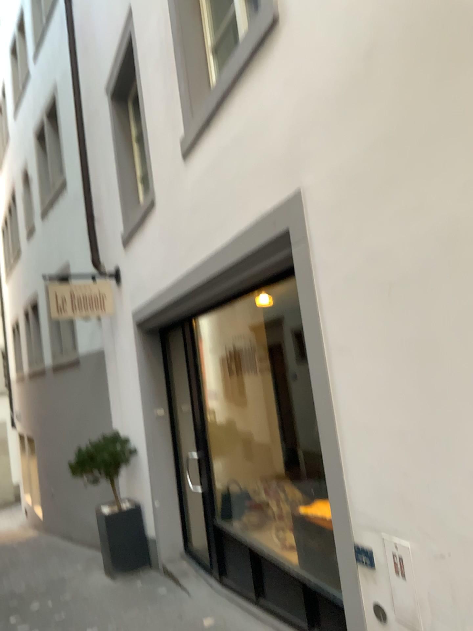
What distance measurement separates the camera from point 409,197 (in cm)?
172

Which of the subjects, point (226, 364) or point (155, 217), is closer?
point (155, 217)

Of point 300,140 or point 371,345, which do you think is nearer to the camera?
point 371,345

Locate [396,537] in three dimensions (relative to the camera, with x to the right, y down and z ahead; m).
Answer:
(0.58, 0.82, 1.91)

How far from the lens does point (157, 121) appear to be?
13.7ft

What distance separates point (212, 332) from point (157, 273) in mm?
744

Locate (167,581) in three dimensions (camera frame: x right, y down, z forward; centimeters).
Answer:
(-62, 251, 487)

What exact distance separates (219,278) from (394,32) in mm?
1925

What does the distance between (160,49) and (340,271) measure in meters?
2.85

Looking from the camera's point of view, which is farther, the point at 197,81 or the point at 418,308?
the point at 197,81

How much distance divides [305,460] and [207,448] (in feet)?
3.16

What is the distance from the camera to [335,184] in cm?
208

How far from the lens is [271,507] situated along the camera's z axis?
4.45m

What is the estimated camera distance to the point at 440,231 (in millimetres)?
1613

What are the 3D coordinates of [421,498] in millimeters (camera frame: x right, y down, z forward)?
(623, 634, 1774)

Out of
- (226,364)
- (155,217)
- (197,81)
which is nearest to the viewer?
(197,81)

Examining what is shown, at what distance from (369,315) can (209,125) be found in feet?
6.28

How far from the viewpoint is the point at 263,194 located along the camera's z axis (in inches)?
105

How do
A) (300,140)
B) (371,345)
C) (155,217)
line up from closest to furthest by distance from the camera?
(371,345)
(300,140)
(155,217)

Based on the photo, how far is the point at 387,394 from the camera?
1904 millimetres

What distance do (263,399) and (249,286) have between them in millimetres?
1931

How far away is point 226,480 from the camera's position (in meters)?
4.66

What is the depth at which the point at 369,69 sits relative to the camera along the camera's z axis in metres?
1.84
